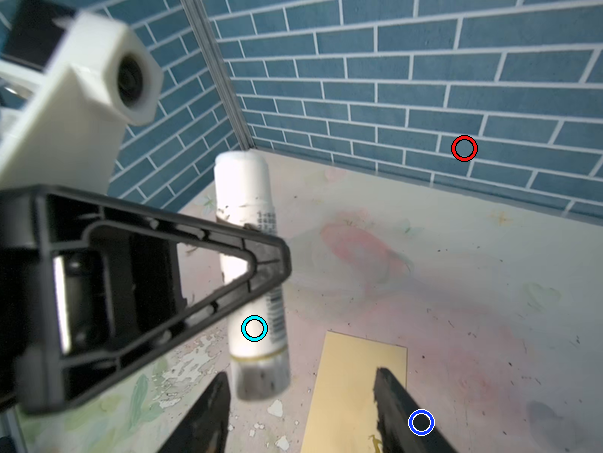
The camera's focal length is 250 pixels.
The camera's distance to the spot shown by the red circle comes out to 18.7 inches.
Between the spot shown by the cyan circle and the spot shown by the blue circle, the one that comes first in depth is the spot shown by the blue circle.
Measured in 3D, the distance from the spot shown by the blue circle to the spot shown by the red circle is 20.5 inches.
